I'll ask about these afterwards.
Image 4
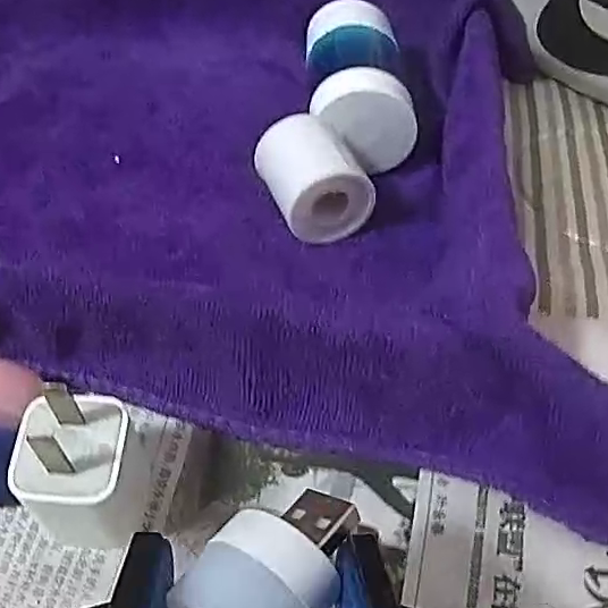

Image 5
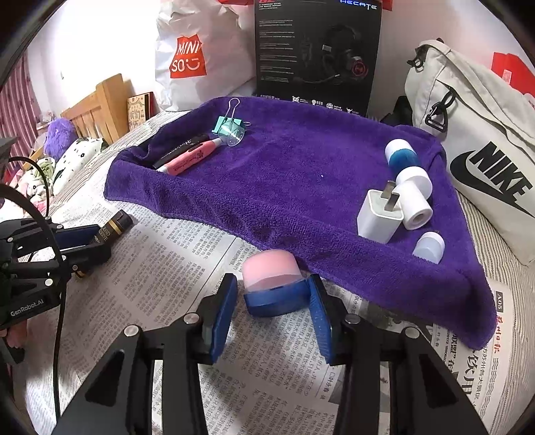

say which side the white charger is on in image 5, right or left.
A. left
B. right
B

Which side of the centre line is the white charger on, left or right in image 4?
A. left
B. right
A

